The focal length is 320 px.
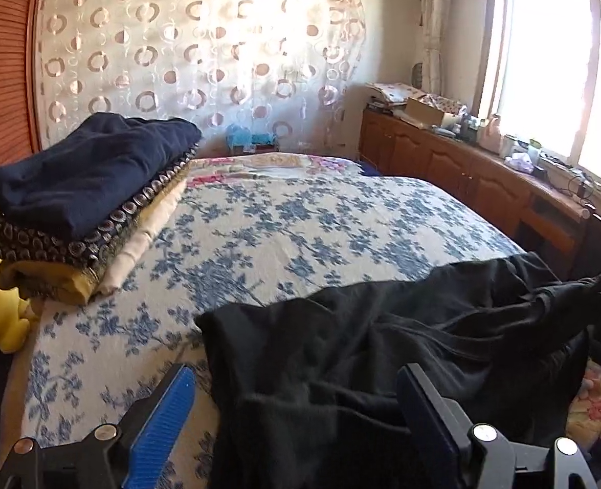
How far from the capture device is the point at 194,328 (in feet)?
0.72

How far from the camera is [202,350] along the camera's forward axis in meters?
0.20

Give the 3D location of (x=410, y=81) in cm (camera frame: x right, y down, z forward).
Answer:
(79.3, -121.9, 199.6)

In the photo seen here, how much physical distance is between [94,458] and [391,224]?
39.6cm

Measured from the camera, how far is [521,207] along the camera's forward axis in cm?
110.2

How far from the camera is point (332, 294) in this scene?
237 millimetres

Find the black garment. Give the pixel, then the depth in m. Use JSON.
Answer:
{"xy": [383, 354], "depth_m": 0.180}

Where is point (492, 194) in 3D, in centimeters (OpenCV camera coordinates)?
(87.0, -25.5, 123.8)

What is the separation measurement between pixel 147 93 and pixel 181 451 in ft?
6.23

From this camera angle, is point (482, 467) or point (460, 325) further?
point (460, 325)

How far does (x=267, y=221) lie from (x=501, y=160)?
1.41 meters

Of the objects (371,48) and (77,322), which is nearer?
(77,322)

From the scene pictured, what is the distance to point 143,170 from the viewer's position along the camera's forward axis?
0.28 meters

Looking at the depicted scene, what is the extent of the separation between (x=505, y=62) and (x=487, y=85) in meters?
0.20

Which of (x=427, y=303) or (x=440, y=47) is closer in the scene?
(x=427, y=303)

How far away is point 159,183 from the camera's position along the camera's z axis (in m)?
0.30

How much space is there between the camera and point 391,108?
181.1 centimetres

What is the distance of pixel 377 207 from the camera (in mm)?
438
